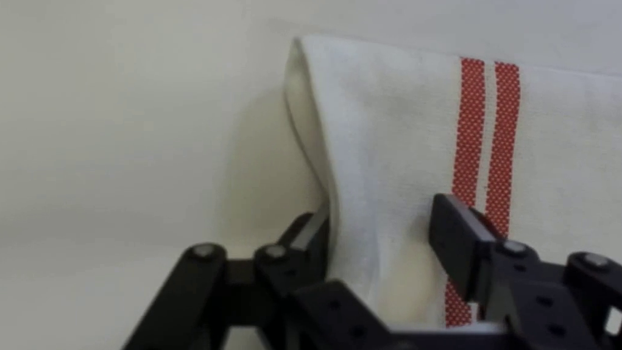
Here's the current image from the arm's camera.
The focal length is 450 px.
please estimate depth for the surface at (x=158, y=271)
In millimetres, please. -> Close to 152 mm.
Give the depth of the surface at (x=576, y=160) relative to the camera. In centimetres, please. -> That's 18.4 cm.
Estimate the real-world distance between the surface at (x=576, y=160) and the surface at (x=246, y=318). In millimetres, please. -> About 149 mm.
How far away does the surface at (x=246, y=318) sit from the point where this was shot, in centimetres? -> It's about 11.4 cm away.
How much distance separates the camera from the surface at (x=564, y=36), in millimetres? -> That's 190 mm.
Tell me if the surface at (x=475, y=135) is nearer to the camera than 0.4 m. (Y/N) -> Y
